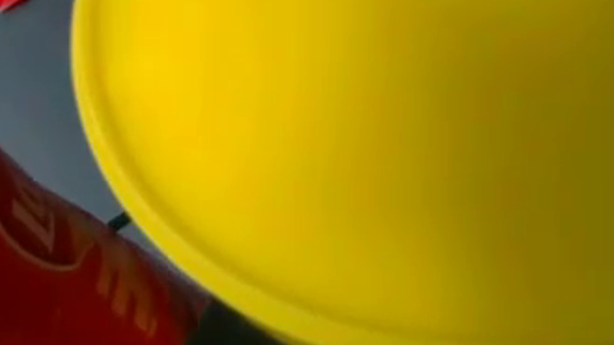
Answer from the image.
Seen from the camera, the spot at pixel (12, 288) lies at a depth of 106 millimetres.
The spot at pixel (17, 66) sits 350 millimetres from the camera.
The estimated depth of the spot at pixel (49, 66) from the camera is 347 millimetres.
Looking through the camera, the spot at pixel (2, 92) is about 342 millimetres away.
